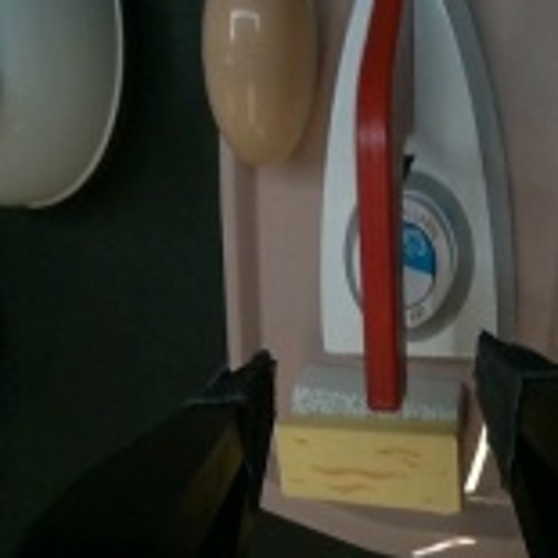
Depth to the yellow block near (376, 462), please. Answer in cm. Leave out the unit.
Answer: 21.8
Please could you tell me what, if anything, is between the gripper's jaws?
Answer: A yellow block with a grey top
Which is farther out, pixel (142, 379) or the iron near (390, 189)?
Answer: pixel (142, 379)
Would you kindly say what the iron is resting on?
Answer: A pink tray
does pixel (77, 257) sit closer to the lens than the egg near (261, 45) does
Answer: no
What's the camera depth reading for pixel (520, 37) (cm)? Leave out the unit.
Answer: 19.8
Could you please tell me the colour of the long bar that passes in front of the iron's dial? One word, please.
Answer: Red
